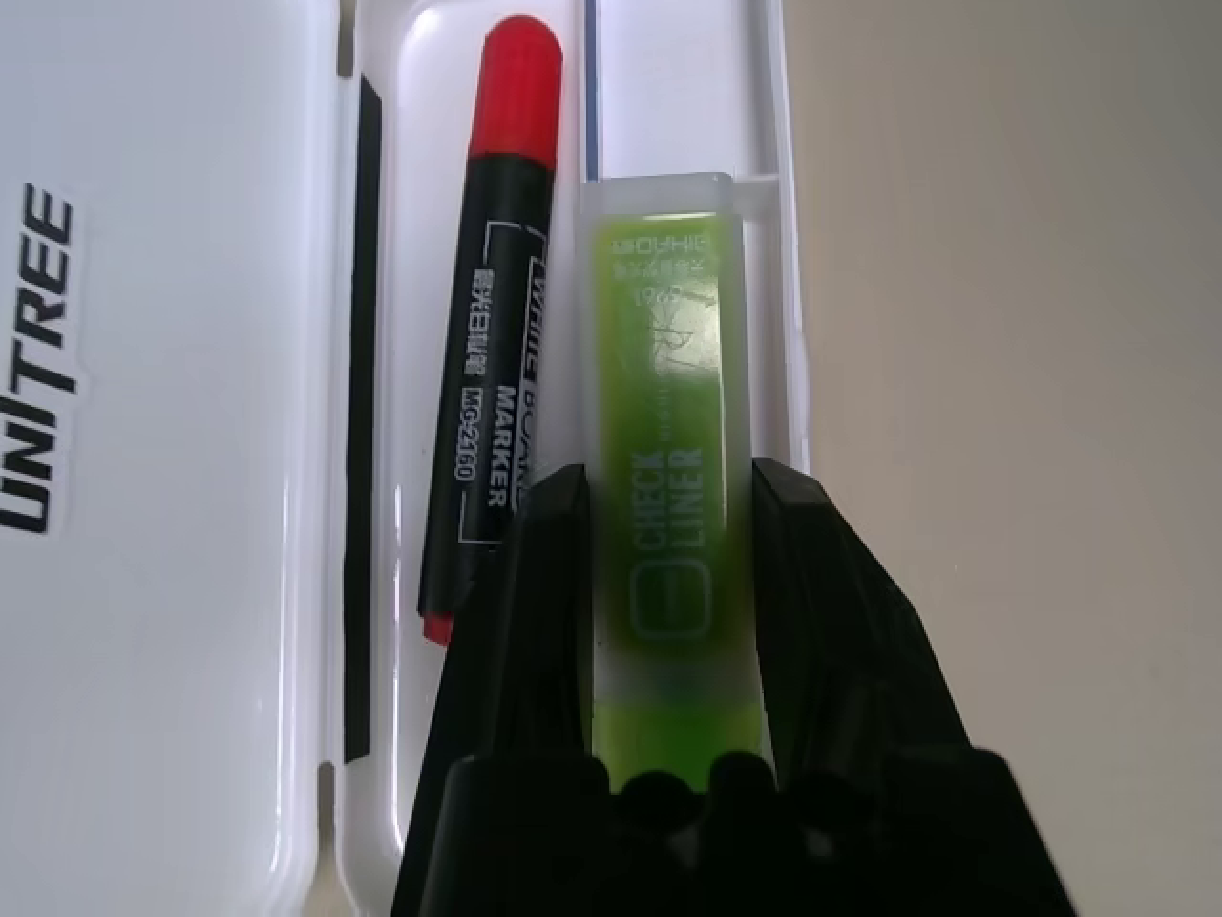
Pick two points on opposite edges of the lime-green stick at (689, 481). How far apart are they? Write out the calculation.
Real size ≈ 2.2 cm
Opposite edges: (592, 483), (749, 481)
Apparent size = √((749 - 592)² + (483 - 481)²) = 157 px
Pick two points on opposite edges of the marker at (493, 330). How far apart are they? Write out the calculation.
Real size ≈ 1.7 cm
Opposite edges: (449, 326), (540, 336)
Apparent size = √((540 - 449)² + (336 - 326)²) = 92 px
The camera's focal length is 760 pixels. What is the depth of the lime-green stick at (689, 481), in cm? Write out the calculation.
Distance from the camera = focal length · real size / apparent size = 760 · 2.2 / 157 = 10.6 cm
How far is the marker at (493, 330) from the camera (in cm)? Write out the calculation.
Distance from the camera = focal length · real size / apparent size = 760 · 1.7 / 92 = 14.0 cm
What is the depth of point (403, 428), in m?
0.149
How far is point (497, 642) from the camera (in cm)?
7.9
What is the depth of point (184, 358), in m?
0.129
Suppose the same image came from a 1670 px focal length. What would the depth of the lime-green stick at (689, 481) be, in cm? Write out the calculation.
Distance from the camera = focal length · real size / apparent size = 1670 · 2.2 / 157 = 23.4 cm
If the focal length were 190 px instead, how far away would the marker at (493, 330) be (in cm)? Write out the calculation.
Distance from the camera = focal length · real size / apparent size = 190 · 1.7 / 92 = 3.5 cm
